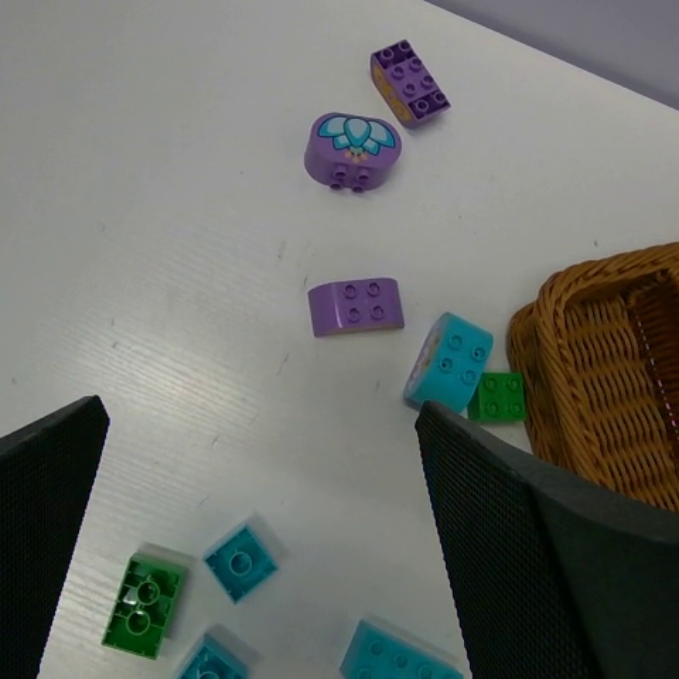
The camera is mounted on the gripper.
Q1. If the camera rolled a half turn around its lens axis, which side of the image would the tray at [566, 354] be on, left or right?
A1. left

Q2. With the gripper at the image centre, which of its sides is less likely to bump the teal lego at [447, 360], right or left?
A2. left

